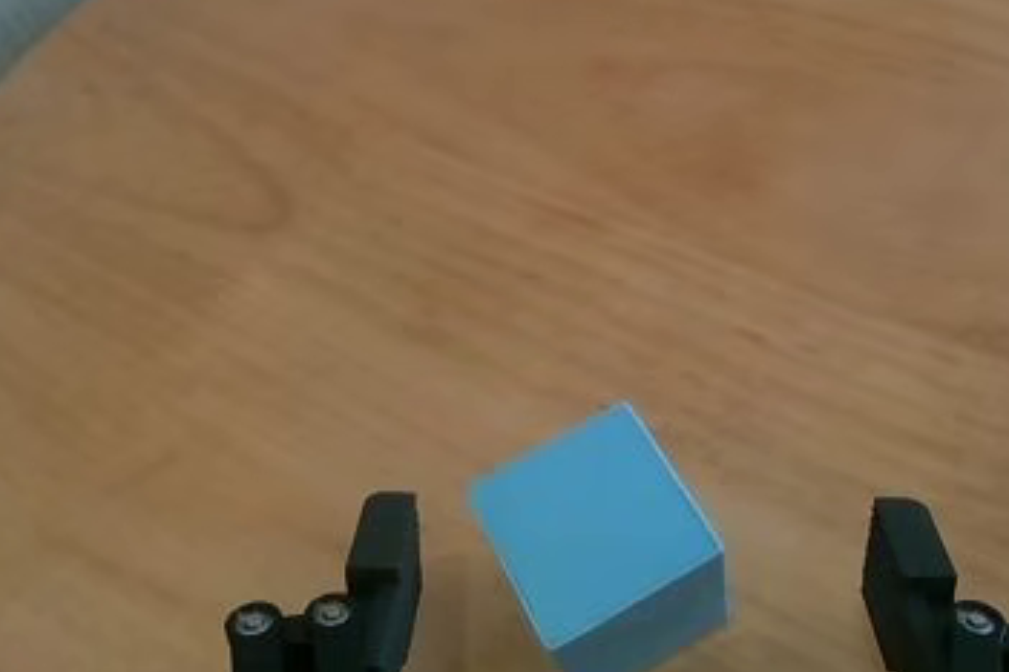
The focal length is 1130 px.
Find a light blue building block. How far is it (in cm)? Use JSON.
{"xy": [607, 549], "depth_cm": 16.9}
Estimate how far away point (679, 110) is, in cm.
26.4
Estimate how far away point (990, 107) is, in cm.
25.1
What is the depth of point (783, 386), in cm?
21.6
